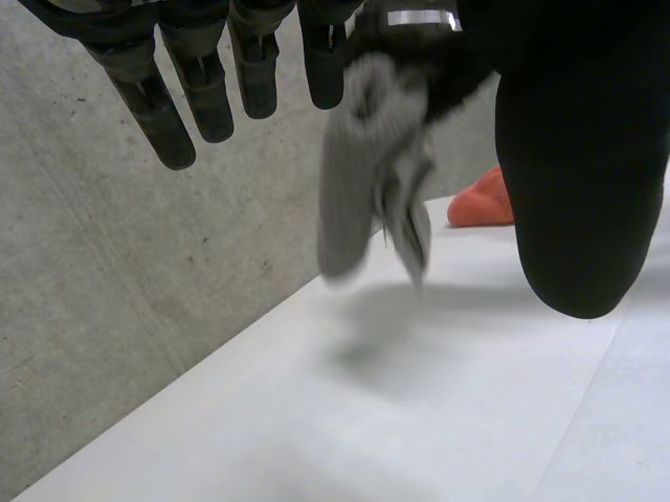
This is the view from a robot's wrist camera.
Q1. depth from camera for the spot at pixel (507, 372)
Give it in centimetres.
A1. Roughly 34.1 cm.

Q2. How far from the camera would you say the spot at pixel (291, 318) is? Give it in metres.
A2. 0.664 m.

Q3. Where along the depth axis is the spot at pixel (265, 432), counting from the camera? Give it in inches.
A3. That's 16.0 in.

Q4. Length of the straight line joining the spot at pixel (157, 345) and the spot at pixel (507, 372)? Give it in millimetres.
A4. approx 510 mm

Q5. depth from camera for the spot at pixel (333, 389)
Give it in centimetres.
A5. About 42.6 cm from the camera.

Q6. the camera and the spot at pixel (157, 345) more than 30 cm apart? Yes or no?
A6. yes

